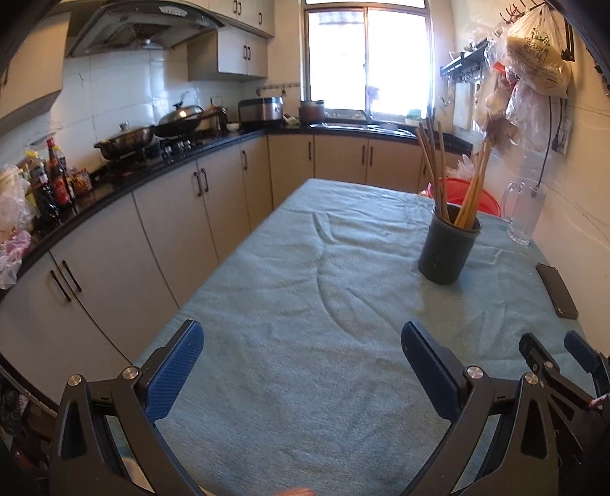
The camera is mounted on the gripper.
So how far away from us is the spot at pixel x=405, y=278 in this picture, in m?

Somewhere near 0.329 m.

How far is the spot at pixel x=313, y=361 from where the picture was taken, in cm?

Close to 22.7 cm.

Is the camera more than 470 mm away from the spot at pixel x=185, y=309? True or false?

false

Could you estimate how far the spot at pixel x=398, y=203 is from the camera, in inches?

Close to 21.6 in.

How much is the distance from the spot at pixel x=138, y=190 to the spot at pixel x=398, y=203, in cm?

Around 88.8 cm, point to point.

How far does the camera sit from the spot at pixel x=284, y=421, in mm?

It's 171 mm away.

